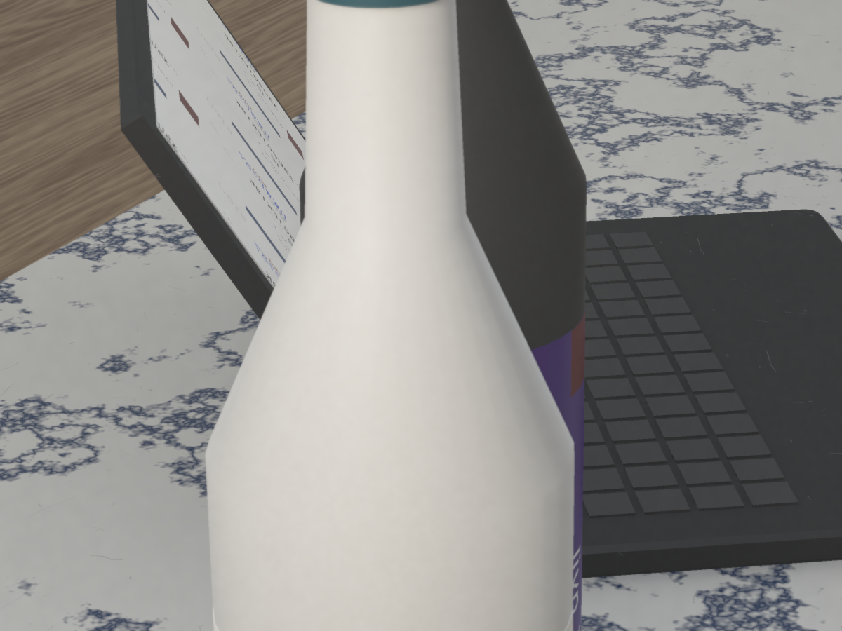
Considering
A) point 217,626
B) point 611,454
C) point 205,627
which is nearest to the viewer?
point 217,626

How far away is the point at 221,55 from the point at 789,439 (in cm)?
27.3

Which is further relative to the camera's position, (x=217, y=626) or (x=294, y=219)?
(x=294, y=219)

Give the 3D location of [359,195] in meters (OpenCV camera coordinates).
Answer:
(-0.012, -0.023, 0.491)

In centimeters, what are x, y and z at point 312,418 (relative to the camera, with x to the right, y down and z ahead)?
(-2.1, 2.0, 49.7)

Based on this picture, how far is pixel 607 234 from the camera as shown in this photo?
1124mm

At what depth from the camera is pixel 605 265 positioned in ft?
3.573

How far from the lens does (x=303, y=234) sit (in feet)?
1.658

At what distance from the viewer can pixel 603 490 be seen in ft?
2.931

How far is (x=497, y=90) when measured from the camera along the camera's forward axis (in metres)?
0.647

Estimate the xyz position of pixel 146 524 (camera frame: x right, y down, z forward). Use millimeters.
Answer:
(-96, 74, 901)

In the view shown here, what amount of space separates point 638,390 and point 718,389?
0.100 ft

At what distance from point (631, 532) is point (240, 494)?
14.81 inches

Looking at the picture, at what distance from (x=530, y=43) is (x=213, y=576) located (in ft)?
3.056

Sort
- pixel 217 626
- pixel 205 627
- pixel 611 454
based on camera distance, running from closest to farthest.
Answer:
pixel 217 626, pixel 205 627, pixel 611 454

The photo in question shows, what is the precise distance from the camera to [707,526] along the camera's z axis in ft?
2.850

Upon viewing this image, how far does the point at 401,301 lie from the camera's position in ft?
1.621

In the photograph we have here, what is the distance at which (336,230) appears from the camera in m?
0.496

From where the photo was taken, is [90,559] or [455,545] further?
[90,559]

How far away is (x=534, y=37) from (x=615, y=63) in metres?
0.066

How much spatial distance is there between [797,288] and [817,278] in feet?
0.048

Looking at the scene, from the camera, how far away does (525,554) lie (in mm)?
508

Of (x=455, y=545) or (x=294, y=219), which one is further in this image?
(x=294, y=219)
